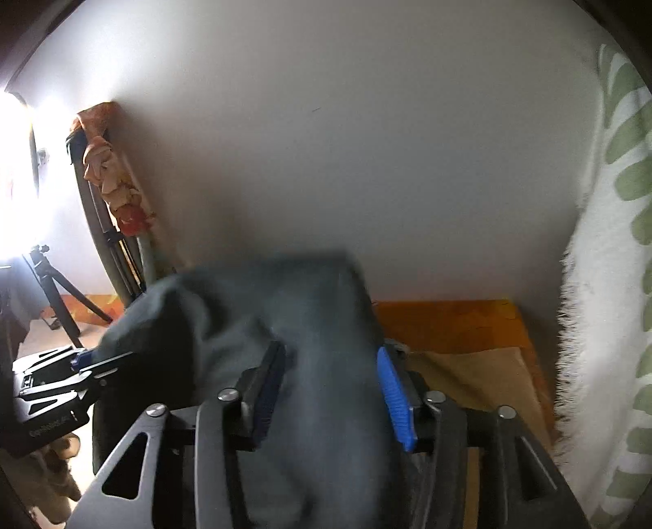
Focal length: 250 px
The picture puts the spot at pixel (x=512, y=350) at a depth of 0.241 meters.
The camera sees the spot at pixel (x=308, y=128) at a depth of 0.186 meters.
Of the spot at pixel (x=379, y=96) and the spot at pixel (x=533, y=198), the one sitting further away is the spot at pixel (x=533, y=198).
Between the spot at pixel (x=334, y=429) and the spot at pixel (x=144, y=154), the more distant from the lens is the spot at pixel (x=144, y=154).
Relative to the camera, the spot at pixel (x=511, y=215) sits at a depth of 0.212 meters.
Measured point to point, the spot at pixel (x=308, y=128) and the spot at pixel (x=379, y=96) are 0.066 meters apart.
